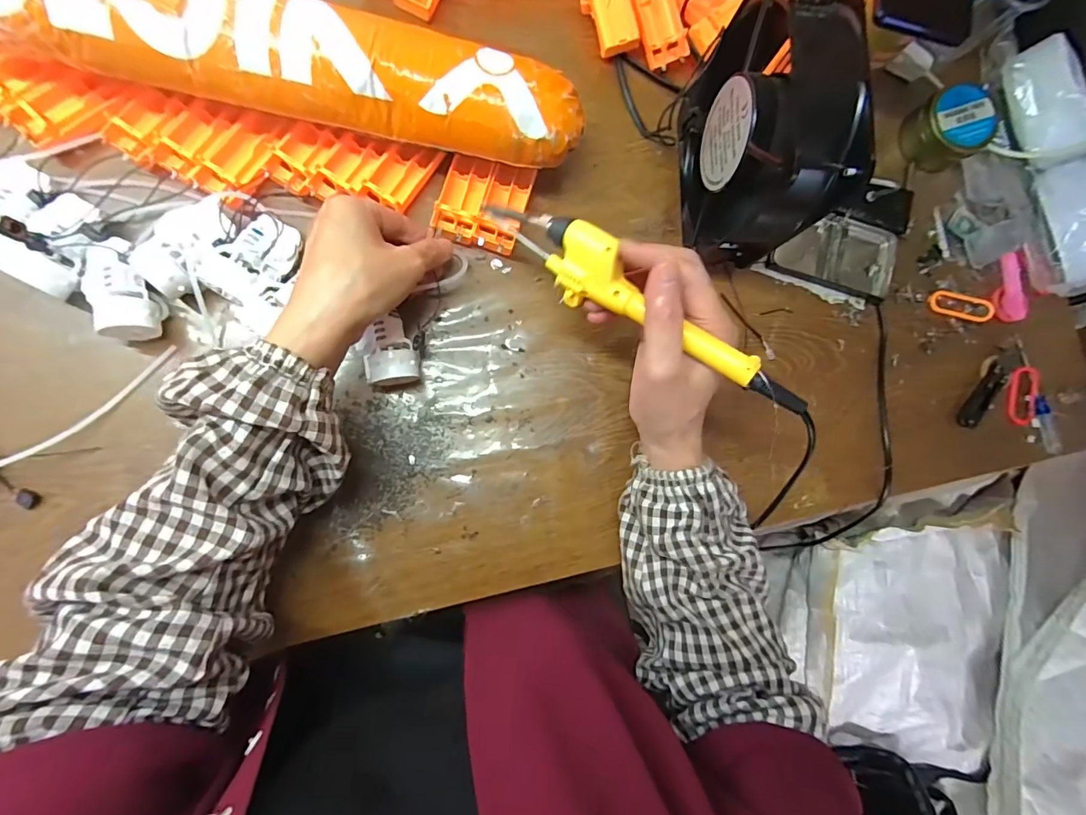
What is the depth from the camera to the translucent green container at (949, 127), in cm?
43.9
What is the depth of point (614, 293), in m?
0.278
